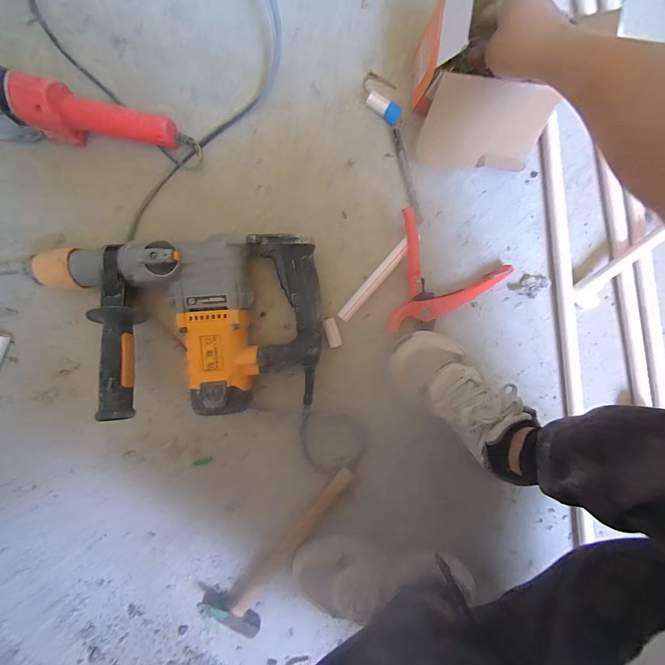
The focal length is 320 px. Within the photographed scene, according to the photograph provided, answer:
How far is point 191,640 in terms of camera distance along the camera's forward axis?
52.5cm

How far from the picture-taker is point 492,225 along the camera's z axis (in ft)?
1.66

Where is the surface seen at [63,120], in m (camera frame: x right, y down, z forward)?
(-0.325, -0.256, 0.383)

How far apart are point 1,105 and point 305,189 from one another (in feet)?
1.18

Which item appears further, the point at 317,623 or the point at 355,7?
the point at 317,623

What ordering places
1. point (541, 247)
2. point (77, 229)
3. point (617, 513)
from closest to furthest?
point (617, 513) → point (77, 229) → point (541, 247)

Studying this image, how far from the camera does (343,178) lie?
0.48 metres

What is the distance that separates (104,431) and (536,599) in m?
0.60

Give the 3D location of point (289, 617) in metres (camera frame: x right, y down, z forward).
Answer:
(-0.074, 0.485, 0.539)

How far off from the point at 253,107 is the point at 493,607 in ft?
2.38

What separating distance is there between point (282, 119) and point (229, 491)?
575 millimetres

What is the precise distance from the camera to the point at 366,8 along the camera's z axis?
0.46 metres

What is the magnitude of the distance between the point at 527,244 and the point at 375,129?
301 millimetres

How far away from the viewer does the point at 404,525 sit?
51.6 centimetres

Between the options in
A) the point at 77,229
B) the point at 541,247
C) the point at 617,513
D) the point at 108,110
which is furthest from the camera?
the point at 541,247

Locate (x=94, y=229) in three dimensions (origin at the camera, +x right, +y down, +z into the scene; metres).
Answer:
(-0.335, -0.144, 0.447)

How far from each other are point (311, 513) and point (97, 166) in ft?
1.95

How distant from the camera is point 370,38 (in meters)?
0.46

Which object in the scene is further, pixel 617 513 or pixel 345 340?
pixel 345 340

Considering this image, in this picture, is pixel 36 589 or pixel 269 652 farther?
pixel 269 652

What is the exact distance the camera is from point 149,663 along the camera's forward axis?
1.705 feet

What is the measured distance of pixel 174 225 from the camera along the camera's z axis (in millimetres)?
449

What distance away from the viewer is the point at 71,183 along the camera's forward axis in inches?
17.19
